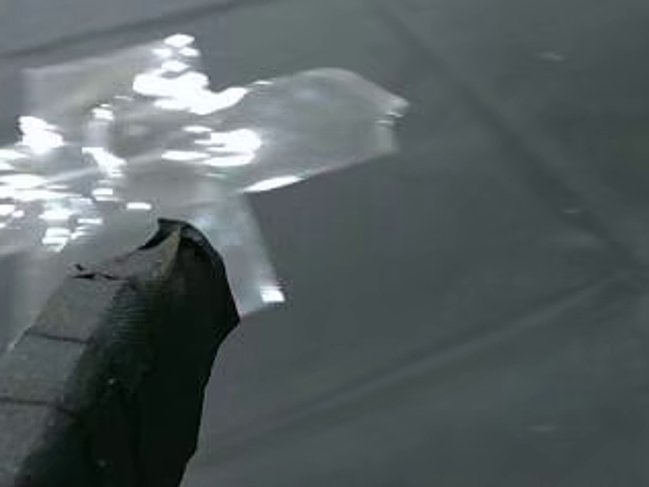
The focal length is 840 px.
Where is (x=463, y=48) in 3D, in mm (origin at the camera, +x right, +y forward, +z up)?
(50, 295, 70)

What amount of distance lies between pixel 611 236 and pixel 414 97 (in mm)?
89

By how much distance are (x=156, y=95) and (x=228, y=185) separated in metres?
0.063

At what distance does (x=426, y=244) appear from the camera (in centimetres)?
22.0

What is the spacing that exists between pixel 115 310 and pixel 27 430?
0.016 m

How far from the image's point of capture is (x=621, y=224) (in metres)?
0.214

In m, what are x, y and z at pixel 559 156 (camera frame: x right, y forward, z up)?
(0.069, 0.239, 0.025)

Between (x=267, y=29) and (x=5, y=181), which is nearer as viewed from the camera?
(x=5, y=181)

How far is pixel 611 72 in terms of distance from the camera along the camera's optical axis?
270 mm

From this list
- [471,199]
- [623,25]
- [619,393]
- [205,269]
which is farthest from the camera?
[623,25]

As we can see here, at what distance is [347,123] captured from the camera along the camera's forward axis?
26.6cm

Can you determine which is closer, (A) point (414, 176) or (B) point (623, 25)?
(A) point (414, 176)

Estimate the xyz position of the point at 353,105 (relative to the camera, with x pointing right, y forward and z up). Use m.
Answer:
(0.010, 0.273, 0.045)

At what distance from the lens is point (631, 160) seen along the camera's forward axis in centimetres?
23.3

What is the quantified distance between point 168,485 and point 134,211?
0.164 meters

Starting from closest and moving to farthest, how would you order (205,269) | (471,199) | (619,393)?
(205,269) → (619,393) → (471,199)

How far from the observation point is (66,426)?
0.069 meters

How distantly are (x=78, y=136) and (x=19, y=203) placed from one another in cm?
3.4

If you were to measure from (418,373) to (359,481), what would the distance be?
0.029 meters

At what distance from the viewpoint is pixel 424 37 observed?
0.304 meters

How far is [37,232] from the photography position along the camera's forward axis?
0.243 m

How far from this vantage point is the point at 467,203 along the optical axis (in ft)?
0.754

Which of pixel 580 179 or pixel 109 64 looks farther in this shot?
pixel 109 64
